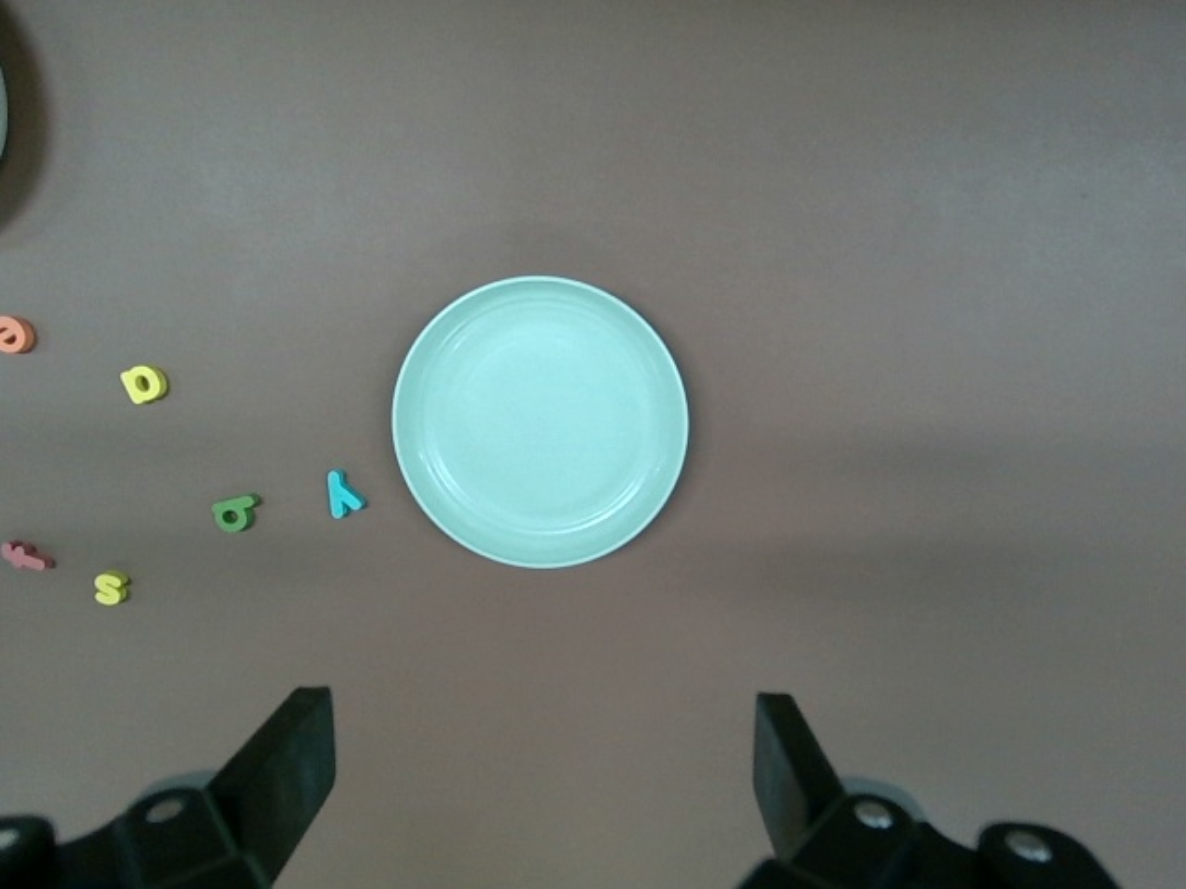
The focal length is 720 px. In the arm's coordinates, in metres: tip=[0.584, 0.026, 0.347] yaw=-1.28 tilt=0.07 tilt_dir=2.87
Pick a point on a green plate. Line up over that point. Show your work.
Green plate: pixel (542, 406)
Where the gripper would land: (596, 445)
Offset right in the image ≈ -0.038 m
Offset up in the image ≈ 0.028 m
Image right, in the arm's axes = (cos(yaw), sin(yaw)) = (cos(-1.28), sin(-1.28)) = (0.287, -0.958)
Image up, in the arm's axes = (-sin(yaw), cos(yaw)) = (0.958, 0.287)
Move = offset right × image right + offset up × image up = -0.038 × (0.287, -0.958) + 0.028 × (0.958, 0.287) = (0.016, 0.044) m
Target = tip + move = (0.584, 0.026) + (0.016, 0.044) = (0.600, 0.070) m
Length of the move = √(0.016² + 0.044²) = 0.047 m
Already lined up (within 0.02 m)? 0.047 ≥ 0.02, so no
